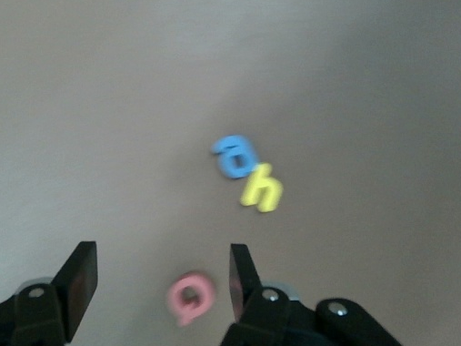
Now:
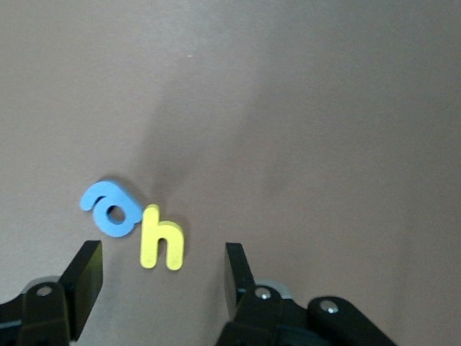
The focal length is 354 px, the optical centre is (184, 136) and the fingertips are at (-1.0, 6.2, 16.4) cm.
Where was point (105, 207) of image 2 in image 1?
[231, 154]
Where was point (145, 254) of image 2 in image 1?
[245, 196]
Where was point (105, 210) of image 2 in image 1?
[230, 157]
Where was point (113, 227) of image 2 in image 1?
[232, 170]
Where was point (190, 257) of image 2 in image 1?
[281, 205]
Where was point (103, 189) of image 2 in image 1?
[234, 141]
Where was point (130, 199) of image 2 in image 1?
[254, 152]
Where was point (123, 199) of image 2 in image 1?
[249, 151]
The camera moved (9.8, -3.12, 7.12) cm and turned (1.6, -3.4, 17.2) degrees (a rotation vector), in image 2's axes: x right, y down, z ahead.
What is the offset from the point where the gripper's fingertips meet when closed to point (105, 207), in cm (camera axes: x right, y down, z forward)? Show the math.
Same point in image 1: (231, 154)
Lens distortion: small
With the camera's turn undone = (231, 154) rotated by (-1.6, 3.4, -17.2) degrees = (257, 146)
Parallax in x = 257 - 105 = 152 px
Pixels from centre = 257 - 184 = 73 px
Depth = (focal length × move right - pixels from centre × move ahead) / parallax = (354 × 9.8 - 73 × 7.12) / 152 = (3469.2 - 519.76) / 152 = 2949.44 / 152 = 19.4 cm
Right of the camera = (x - centre x) × depth / focal length = (105 - 184) × 19.4 / 354 = -4.3 cm
Down from the camera = (y - centre y) × depth / focal length = (207 - 136) × 19.4 / 354 = 3.9 cm
Offset = (right, down, depth) - fingertips = (-4.3, 3.9, 19.4) - (-1.0, 6.2, 16.4) = (-3.3, -2.3, 3.0) cm
If I closed now, would that point be between the fingertips? no
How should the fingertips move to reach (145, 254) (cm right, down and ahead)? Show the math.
Same point in image 1: (245, 196)
Lens distortion: small
With the camera's turn undone = (245, 196) rotated by (-1.6, 3.4, -17.2) degrees = (284, 183)
Parallax in x = 284 - 145 = 139 px
Pixels from centre = 284 - 184 = 100 px
Depth = (focal length × move right - pixels from centre × move ahead) / parallax = (354 × 9.8 - 100 × 7.12) / 139 = (3469.2 - 712) / 139 = 2757.2 / 139 = 19.8 cm
Right of the camera = (x - centre x) × depth / focal length = (145 - 184) × 19.8 / 354 = -2.2 cm
Down from the camera = (y - centre y) × depth / focal length = (254 - 136) × 19.8 / 354 = 6.6 cm
Offset = (right, down, depth) - fingertips = (-2.2, 6.6, 19.8) - (-1.0, 6.2, 16.4) = (-1.2, 0.4, 3.4) cm
If I closed now, would that point be between the fingertips? no
